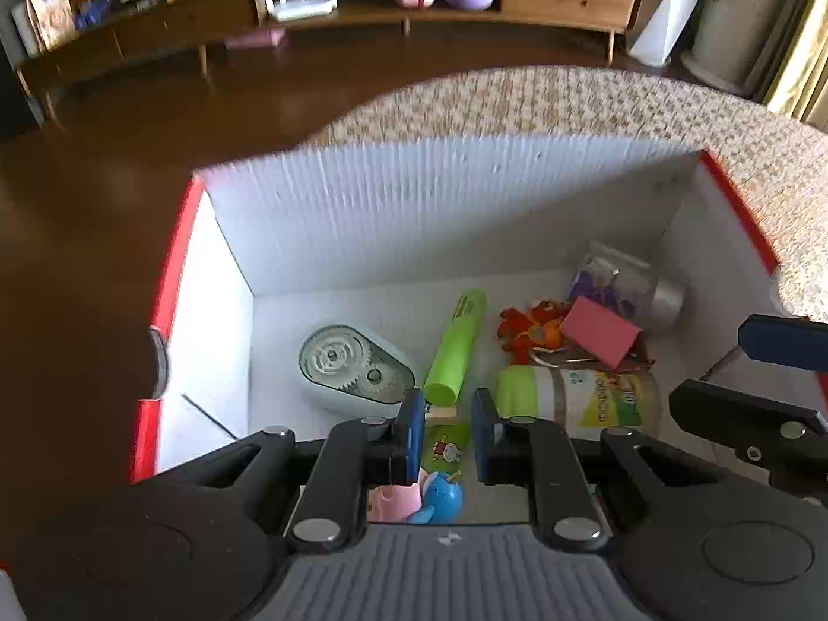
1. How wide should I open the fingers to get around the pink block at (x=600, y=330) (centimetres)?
2.6 centimetres
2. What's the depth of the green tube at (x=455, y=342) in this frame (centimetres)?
22.6 centimetres
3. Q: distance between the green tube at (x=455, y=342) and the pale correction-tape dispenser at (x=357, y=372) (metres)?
0.053 metres
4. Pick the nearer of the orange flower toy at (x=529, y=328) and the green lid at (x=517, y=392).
the green lid
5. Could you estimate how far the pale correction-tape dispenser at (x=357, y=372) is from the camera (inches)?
8.9 inches
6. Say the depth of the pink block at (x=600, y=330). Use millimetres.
228 millimetres
